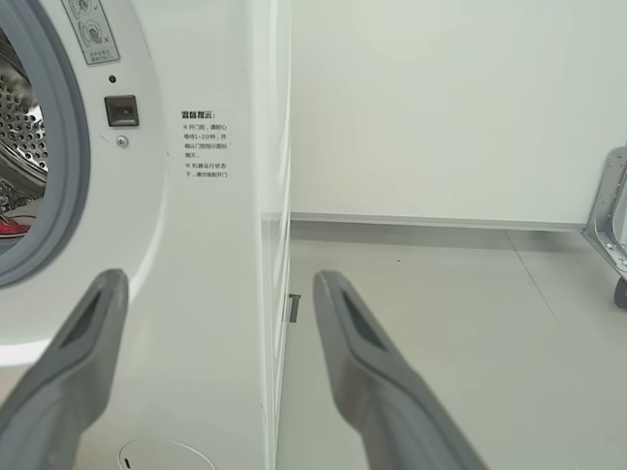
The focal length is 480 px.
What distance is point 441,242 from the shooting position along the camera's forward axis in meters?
1.08

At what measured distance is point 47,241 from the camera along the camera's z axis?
1.113ft

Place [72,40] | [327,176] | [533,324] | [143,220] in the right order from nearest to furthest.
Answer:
[72,40] → [143,220] → [533,324] → [327,176]

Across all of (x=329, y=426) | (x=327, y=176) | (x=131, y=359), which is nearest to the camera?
(x=131, y=359)

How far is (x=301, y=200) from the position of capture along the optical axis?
0.99 meters

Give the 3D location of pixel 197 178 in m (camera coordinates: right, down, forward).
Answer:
(-0.074, -0.036, 0.300)

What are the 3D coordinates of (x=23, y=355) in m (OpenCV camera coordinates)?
(-0.262, 0.112, 0.390)

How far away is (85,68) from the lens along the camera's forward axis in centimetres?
28.1

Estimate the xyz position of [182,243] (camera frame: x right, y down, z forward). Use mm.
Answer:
(-91, 6, 324)

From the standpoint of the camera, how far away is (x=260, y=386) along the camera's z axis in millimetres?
399

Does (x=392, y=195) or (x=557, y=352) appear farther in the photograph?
(x=392, y=195)

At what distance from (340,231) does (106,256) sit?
79.7cm

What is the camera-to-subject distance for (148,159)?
1.017 feet

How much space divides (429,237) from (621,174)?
33.8 cm

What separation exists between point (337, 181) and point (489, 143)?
270 mm

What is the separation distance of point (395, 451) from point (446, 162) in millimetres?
926

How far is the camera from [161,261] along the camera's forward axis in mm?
330

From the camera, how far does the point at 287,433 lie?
0.62 meters

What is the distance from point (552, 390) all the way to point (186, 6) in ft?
2.30

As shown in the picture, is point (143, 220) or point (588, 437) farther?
point (588, 437)

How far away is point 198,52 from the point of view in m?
0.26

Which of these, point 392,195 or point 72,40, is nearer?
point 72,40

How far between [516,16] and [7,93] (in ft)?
2.58
